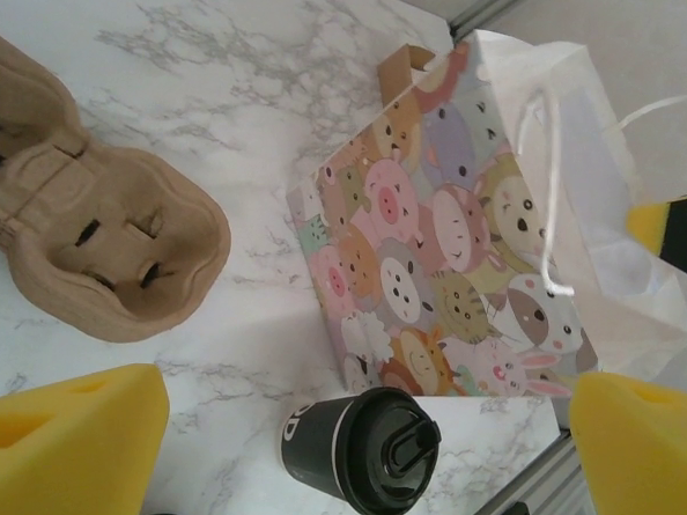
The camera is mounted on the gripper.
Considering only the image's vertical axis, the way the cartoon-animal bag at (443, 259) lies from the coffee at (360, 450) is up.
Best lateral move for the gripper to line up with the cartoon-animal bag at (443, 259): right.
